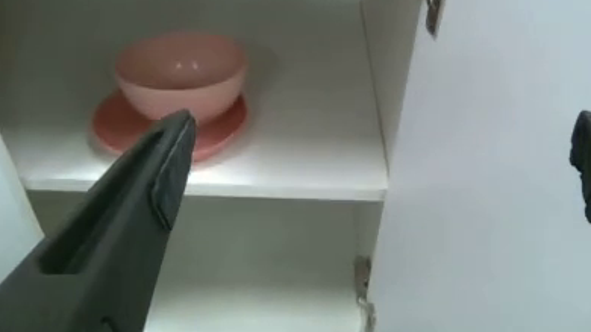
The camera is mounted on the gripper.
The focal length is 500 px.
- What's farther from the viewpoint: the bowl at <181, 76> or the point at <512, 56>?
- the bowl at <181, 76>
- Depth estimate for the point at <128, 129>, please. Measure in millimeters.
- 532 millimeters
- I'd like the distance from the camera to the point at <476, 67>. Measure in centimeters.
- 28.5 centimeters
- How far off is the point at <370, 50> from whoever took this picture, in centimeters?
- 63.6 centimeters
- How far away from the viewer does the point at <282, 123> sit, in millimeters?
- 557 millimeters
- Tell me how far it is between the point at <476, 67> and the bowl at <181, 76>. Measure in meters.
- 0.390 meters
